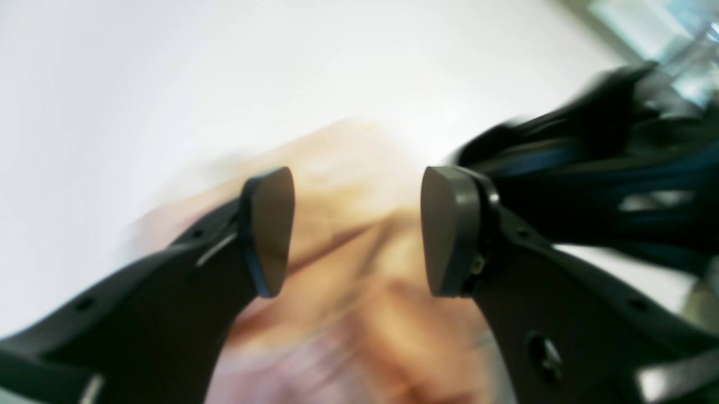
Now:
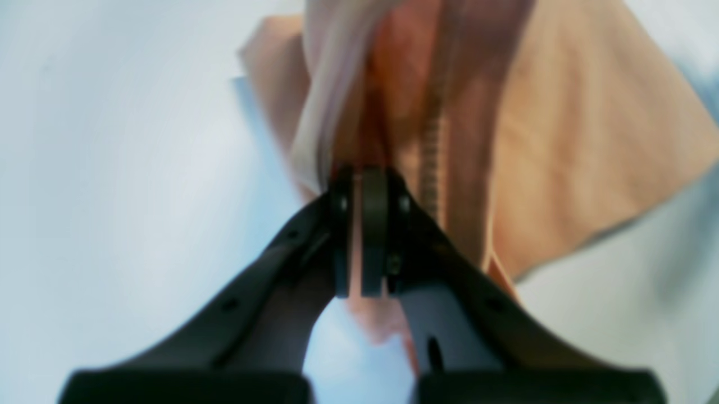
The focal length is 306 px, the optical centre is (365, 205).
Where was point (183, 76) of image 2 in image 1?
[51, 239]
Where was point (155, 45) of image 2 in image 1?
[23, 207]
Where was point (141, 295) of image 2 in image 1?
out of view
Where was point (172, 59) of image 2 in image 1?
[41, 221]
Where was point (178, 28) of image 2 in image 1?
[52, 189]
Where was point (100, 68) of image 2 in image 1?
out of view
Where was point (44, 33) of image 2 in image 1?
out of view
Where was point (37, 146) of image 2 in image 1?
out of view
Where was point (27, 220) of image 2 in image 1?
out of view
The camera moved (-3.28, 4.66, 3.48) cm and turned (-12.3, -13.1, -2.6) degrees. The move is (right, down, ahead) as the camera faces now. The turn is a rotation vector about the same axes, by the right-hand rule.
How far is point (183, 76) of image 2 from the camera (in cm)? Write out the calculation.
Same point in image 1: (51, 239)
Lens distortion: small
With the camera's turn undone = (51, 239) rotated by (12.3, 13.1, 2.6) degrees = (169, 162)
Shift in y = 162 − 76 = 86 px
Pixels from centre = 162 − 205 = -43 px
Depth = (focal length × move down − pixels from centre × move ahead) / shift = (306 × 4.66 − (-43) × 3.48) / 86 = (1425.96 − (-149.64)) / 86 = 1575.6 / 86 = 18.3 cm
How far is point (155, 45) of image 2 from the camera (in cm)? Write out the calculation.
Same point in image 1: (23, 207)
Lens distortion: too large to triangulate
Depth by eye ≈ 18.2 cm
